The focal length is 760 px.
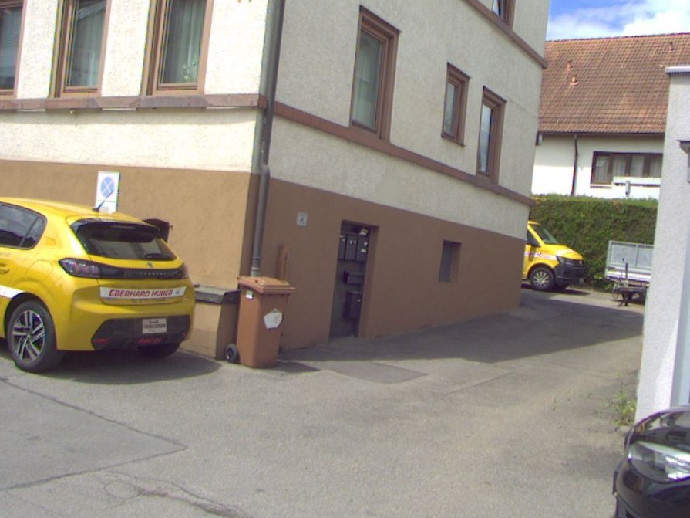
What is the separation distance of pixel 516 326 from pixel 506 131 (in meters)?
3.66

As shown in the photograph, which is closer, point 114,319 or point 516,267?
point 114,319

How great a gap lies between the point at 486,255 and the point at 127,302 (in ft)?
28.6

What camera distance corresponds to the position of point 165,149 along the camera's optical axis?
9306 millimetres

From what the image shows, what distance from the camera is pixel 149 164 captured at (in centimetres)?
949

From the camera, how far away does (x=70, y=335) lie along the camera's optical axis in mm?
6584

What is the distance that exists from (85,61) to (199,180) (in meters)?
3.19

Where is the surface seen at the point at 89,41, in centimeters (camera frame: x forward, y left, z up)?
(1078, 359, 294)

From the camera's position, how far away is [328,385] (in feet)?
25.7

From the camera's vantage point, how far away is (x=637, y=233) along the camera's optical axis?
22.4 m

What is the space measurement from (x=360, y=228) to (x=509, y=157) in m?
5.26

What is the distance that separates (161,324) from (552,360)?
19.2 ft

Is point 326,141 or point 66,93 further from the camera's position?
point 66,93

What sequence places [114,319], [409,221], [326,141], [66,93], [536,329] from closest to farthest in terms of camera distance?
[114,319], [326,141], [66,93], [409,221], [536,329]

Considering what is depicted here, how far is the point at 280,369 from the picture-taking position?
331 inches

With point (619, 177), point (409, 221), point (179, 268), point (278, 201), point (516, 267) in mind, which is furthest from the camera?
point (619, 177)

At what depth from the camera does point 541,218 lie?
78.7ft

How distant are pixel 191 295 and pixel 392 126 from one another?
4.56 metres

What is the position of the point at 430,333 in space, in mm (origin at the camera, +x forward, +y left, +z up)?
(12122, -1367, -1148)

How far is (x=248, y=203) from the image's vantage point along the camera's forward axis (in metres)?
8.53

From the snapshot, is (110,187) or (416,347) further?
(416,347)

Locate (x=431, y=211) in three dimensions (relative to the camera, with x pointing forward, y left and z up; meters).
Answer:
(12.31, -1.41, 0.74)

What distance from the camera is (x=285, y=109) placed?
29.0 ft
